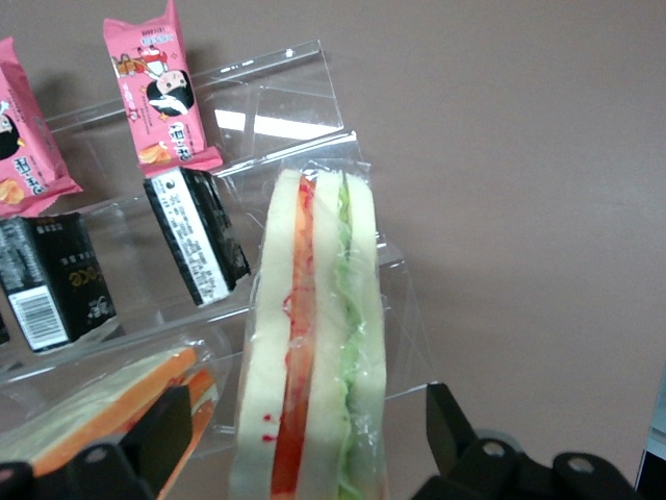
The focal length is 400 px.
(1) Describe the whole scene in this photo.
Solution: Packaged foods sit in and around clear plastic trays on a plain greyish-brown surface. There are pink snack packets with a cartoon character, small black boxes with barcodes, and wrapped sandwiches. Black gripper fingers reach in from the bottom edge.
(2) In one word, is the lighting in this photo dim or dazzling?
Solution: Dim
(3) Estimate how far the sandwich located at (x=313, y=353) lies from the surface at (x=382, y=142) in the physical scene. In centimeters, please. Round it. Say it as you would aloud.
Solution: Twenty-five centimetres
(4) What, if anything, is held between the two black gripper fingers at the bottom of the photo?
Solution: The gripper appears open, with nothing clearly clamped between its fingers.
